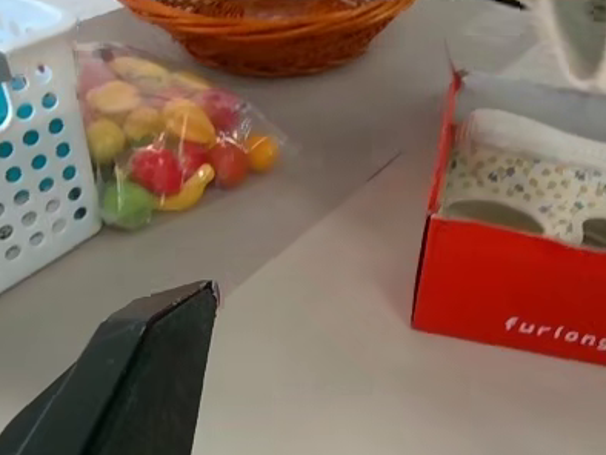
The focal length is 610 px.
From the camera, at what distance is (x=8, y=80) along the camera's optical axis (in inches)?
10.51

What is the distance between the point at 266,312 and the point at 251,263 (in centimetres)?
3.8

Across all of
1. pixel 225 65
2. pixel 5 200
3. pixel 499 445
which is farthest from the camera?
pixel 225 65

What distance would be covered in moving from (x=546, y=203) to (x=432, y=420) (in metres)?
0.127

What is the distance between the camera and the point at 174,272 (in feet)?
1.092

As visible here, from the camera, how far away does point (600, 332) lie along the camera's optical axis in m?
0.259

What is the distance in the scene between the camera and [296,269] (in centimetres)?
33.1

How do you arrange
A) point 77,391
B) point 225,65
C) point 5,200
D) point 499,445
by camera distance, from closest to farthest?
1. point 77,391
2. point 499,445
3. point 5,200
4. point 225,65

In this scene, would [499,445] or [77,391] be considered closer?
[77,391]

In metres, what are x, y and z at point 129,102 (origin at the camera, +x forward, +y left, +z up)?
(0.373, 0.100, 0.073)

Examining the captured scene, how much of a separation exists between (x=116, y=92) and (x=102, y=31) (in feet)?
0.748

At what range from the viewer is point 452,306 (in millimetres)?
275

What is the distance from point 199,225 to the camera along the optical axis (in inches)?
14.28

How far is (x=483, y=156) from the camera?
321mm

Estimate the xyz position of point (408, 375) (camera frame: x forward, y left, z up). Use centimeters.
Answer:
(27.1, -4.8, -6.8)

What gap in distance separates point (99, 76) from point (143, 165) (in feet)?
0.275

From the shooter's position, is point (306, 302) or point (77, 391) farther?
point (306, 302)

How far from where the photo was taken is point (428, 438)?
9.63 inches

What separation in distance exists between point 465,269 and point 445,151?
0.081 meters

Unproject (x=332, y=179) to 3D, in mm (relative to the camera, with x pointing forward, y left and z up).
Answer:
(395, -20, 31)

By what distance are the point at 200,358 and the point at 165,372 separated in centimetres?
1.8

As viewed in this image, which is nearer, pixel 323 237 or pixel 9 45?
pixel 9 45

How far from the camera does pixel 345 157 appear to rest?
0.414 meters
